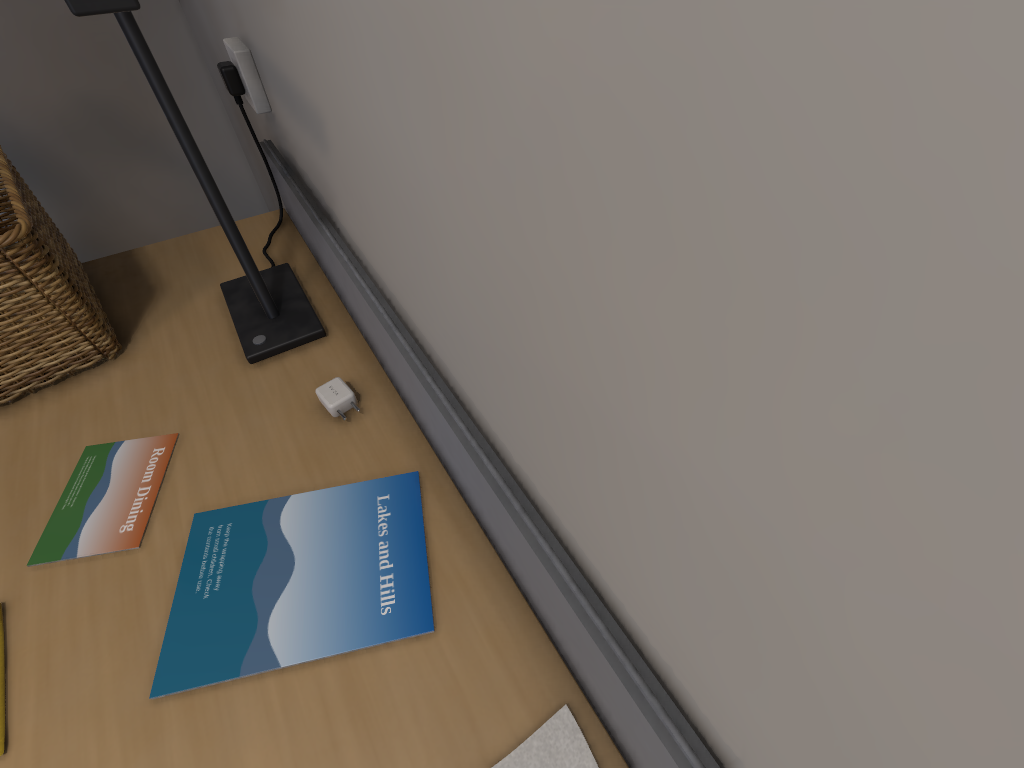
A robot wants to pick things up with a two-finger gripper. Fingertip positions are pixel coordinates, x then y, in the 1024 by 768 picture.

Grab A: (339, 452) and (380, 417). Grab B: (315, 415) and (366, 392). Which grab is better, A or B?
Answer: B

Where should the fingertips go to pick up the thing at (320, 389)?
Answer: [[321, 417], [360, 392]]

